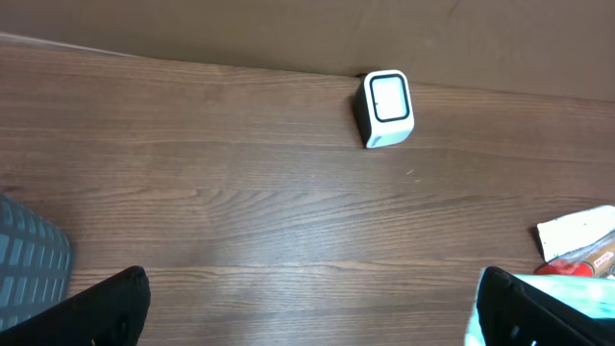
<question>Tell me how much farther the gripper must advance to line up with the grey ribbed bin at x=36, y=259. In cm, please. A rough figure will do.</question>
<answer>~20cm</answer>
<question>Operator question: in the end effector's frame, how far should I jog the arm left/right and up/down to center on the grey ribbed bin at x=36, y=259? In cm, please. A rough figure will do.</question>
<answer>Left by 30cm, down by 17cm</answer>
